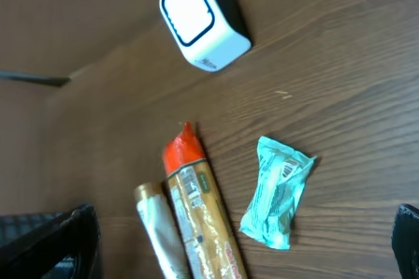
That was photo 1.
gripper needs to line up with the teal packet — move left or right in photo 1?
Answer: right
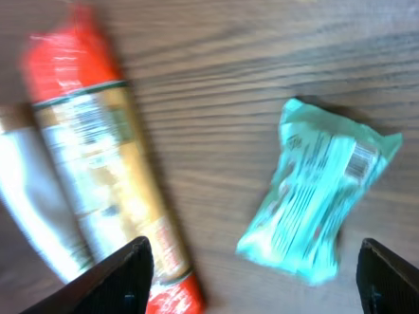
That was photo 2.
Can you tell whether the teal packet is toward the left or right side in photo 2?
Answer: right
